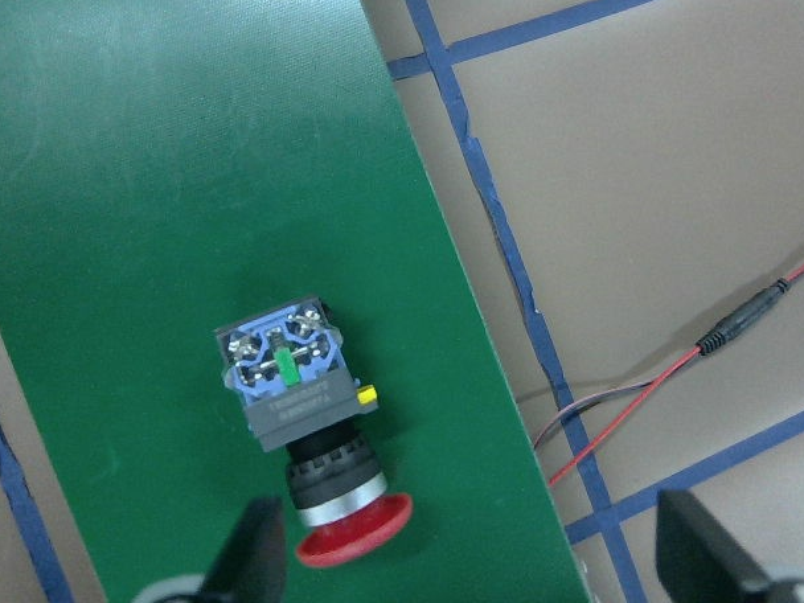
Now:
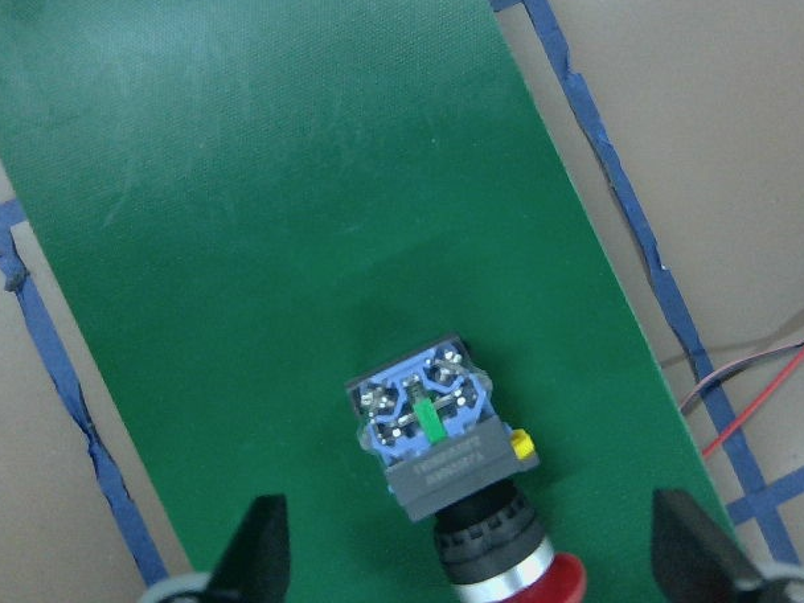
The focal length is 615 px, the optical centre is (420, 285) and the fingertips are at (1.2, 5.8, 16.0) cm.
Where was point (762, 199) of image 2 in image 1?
[625, 260]
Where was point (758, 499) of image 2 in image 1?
[604, 516]
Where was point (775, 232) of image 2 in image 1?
[633, 288]
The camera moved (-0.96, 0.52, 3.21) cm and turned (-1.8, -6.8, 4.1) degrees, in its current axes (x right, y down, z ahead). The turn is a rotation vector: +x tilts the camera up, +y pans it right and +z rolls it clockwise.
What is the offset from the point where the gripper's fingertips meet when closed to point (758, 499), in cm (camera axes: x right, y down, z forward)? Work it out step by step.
Match in image 1: (604, 516)
Lens distortion: small
Corrected for the turn = (604, 516) rotated by (1.8, 6.8, -4.1) degrees = (700, 487)
Parallax in x = 700 - 758 = -58 px
Pixels from centre = 700 - 420 = 280 px
Depth = (focal length * move right - pixels from centre * move ahead) / parallax = (615 * (-0.96) - 280 * 3.21) / (-58) = (-590.4 - 898.8) / (-58) = -1489.2 / (-58) = 25.7 cm
Right of the camera = (x - centre x) * depth / focal length = (758 - 420) * 25.7 / 615 = 14.1 cm
Down from the camera = (y - centre y) * depth / focal length = (499 - 285) * 25.7 / 615 = 8.9 cm
Offset = (right, down, depth) - fingertips = (14.1, 8.9, 25.7) - (1.2, 5.8, 16.0) = (12.9, 3.1, 9.7) cm
Would closing now pinch that exact spot? no
